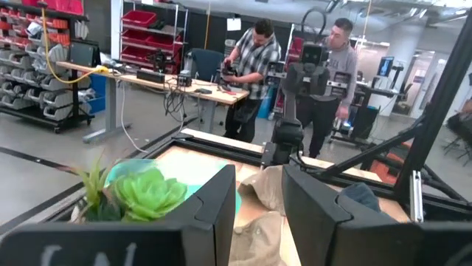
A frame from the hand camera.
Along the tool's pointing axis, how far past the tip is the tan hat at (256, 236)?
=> Approx. 25 centimeters.
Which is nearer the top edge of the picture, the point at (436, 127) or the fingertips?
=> The point at (436, 127).
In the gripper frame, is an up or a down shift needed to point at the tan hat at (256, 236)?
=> Down.
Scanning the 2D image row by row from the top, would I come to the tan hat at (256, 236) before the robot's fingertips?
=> No.
